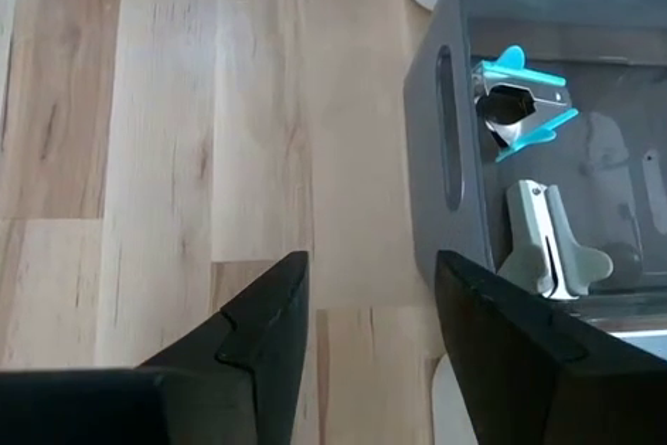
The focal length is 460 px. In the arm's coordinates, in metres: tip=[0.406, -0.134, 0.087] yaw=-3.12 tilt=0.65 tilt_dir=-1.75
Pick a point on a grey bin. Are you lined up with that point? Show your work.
Grey bin: at (639, 14)
Spot straight below the gripper: (327, 292)
Gap right in the picture ≈ 0.157 m
Gap up in the picture ≈ 0.139 m
Picture right, in the arm's axes = (cos(yaw), sin(yaw)) = (cos(-3.12), sin(-3.12)) = (-1.000, -0.022)
Picture up, in the arm's axes = (-sin(yaw), cos(yaw)) = (0.022, -1.000)
Move = gap right × picture right + gap up × picture up = 0.157 × (-1.000, -0.022) + 0.139 × (0.022, -1.000) = (-0.154, -0.142) m
Goal = tip + move = (0.406, -0.134) + (-0.154, -0.142) = (0.252, -0.276) m
Length of the move = √((-0.154)² + (-0.142)²) = 0.209 m
Lined up (within 0.02 m)? 0.209 ≥ 0.02, so no
